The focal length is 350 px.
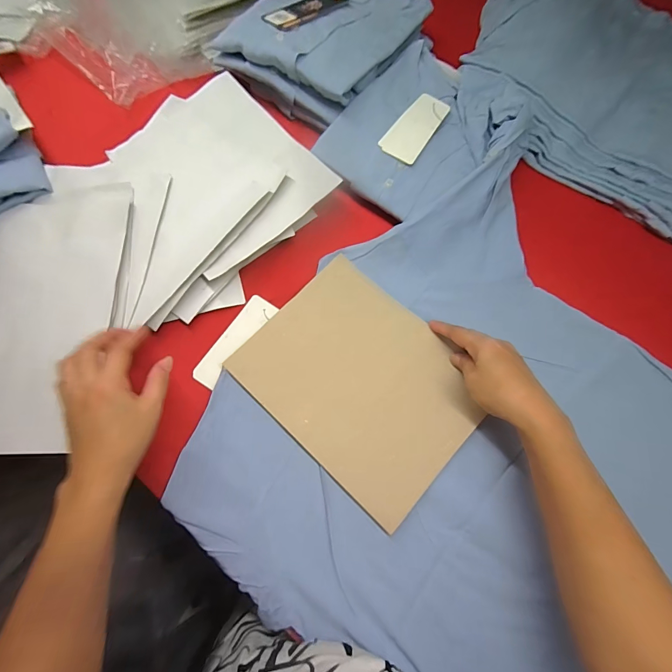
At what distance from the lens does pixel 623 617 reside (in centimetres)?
24.5

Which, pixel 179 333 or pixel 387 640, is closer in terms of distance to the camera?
pixel 387 640

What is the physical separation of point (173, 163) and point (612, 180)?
1.947ft

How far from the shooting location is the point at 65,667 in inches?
9.56

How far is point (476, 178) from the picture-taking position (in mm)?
445

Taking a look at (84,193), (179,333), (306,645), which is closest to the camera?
(306,645)

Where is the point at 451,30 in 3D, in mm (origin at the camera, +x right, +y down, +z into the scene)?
(192, -506, 583)

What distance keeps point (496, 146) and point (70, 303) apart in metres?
0.559

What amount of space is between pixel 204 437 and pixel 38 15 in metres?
0.711

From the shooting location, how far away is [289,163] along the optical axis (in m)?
0.446

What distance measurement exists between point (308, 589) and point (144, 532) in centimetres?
83.9

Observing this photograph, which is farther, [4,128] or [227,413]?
[4,128]

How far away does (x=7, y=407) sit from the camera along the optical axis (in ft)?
1.238

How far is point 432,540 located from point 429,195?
393mm

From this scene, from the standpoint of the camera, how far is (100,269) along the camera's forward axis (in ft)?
1.379

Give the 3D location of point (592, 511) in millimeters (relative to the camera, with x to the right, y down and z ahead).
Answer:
(197, 135, 268)

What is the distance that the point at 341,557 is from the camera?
34.8 cm

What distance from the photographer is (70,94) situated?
1.745 ft

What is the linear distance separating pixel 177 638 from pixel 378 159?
1.197 meters

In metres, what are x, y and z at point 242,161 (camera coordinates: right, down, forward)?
(-0.120, -0.225, 0.454)

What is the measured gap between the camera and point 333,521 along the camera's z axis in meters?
0.358

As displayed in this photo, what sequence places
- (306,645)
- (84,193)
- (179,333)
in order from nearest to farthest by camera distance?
(306,645), (179,333), (84,193)

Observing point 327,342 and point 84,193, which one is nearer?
point 327,342
